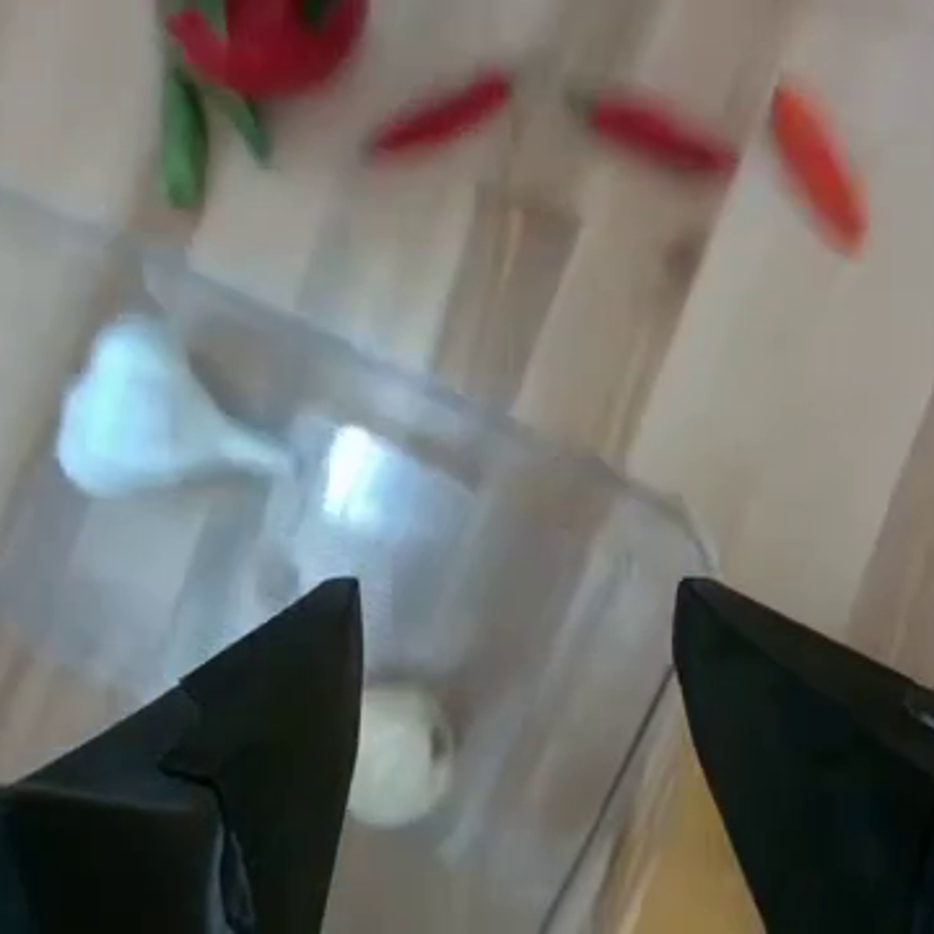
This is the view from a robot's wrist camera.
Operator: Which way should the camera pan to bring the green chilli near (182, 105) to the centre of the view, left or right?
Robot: left
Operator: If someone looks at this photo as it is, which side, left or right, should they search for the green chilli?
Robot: left
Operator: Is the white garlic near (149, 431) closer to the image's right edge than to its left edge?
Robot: no
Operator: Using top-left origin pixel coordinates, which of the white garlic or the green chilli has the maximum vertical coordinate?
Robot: the white garlic
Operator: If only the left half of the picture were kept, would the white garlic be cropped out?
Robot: no
